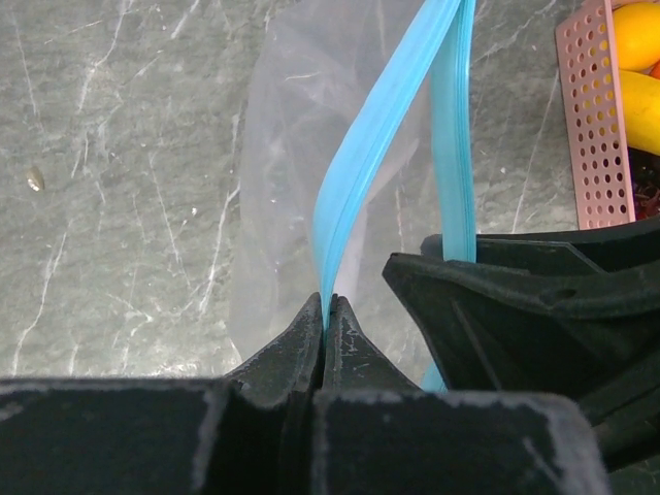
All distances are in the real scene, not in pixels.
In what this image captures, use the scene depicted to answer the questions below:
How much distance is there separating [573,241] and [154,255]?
0.356 m

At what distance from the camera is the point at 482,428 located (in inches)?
1.24

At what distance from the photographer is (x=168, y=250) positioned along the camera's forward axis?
0.408 metres

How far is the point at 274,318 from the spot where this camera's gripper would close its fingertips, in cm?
28.6

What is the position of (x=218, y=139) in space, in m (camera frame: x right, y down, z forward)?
(-0.101, -0.098, 0.409)

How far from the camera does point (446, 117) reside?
0.130 meters

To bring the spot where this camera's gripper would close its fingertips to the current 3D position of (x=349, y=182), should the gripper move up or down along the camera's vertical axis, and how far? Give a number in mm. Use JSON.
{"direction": "up", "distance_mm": 36}

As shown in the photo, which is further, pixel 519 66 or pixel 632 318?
pixel 519 66

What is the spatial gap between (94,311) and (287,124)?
0.794 feet

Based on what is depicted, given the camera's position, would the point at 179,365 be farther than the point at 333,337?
Yes

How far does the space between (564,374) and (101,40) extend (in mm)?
433

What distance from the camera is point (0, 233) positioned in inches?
15.26

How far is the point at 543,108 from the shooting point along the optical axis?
1.492 feet

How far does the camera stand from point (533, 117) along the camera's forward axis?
1.489ft

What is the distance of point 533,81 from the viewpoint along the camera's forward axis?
452mm

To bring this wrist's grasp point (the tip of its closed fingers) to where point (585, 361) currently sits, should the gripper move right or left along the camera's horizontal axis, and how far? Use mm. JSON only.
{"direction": "right", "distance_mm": 66}

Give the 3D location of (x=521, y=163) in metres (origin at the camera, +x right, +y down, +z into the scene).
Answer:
(0.200, -0.088, 0.455)

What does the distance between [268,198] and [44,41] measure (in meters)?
0.227

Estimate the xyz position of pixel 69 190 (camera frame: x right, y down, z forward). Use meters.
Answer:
(-0.225, -0.050, 0.394)

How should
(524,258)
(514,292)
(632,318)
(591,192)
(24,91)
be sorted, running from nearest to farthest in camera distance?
(632,318), (514,292), (524,258), (24,91), (591,192)

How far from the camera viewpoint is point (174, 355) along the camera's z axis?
41.5cm

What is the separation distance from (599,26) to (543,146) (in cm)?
11.8

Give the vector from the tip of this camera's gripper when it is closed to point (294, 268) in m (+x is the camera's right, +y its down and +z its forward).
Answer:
(-0.034, 0.002, 0.277)

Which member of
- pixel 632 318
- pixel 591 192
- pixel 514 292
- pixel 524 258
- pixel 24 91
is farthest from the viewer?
pixel 591 192

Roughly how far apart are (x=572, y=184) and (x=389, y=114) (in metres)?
0.424

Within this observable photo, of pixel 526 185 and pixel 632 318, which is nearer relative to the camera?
pixel 632 318

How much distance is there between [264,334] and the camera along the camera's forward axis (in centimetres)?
42.6
